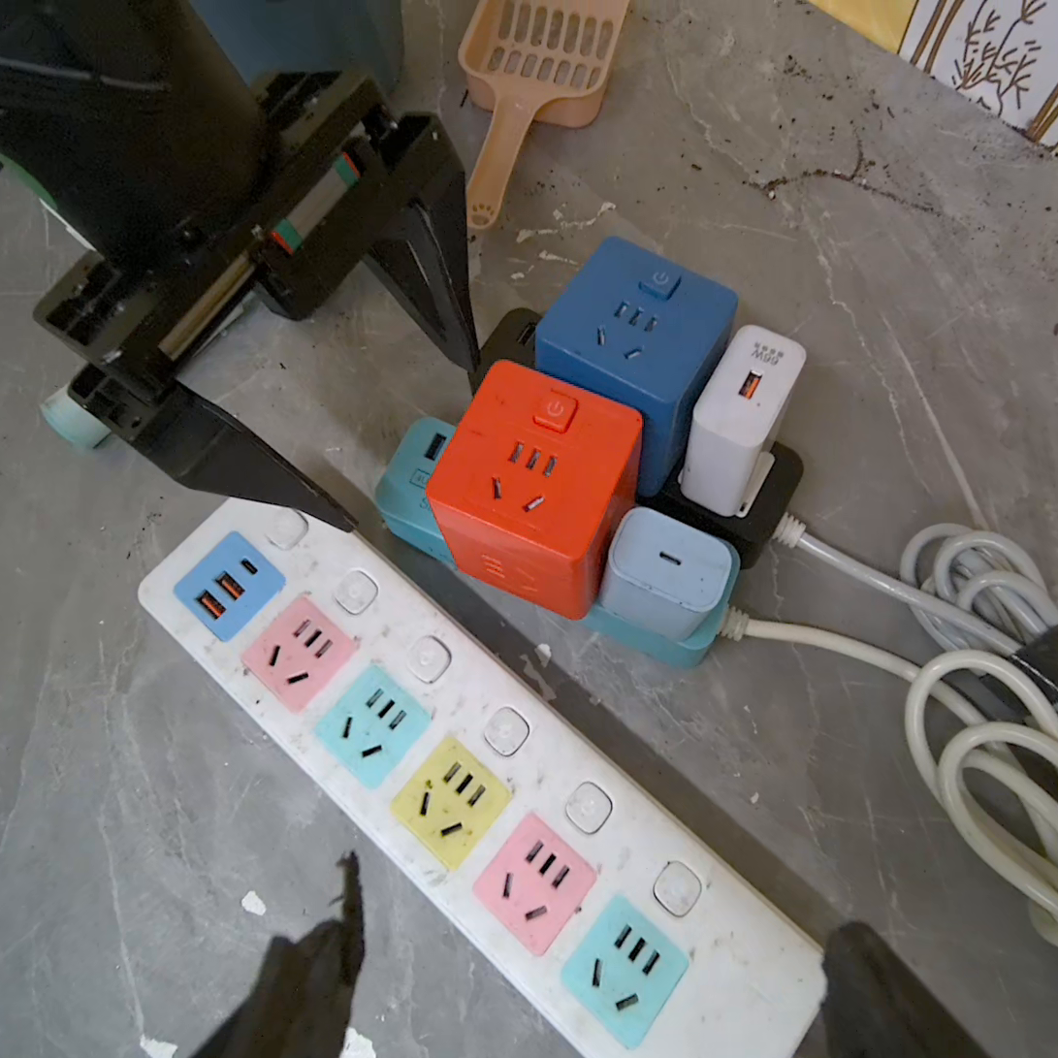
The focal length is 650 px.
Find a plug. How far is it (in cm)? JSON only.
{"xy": [738, 414], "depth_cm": 24.2}
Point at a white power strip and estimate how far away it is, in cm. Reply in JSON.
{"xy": [673, 976], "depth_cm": 22.9}
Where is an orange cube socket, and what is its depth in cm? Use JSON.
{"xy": [531, 491], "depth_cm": 21.8}
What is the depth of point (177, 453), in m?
0.183
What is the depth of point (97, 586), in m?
0.301
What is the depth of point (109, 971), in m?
0.253
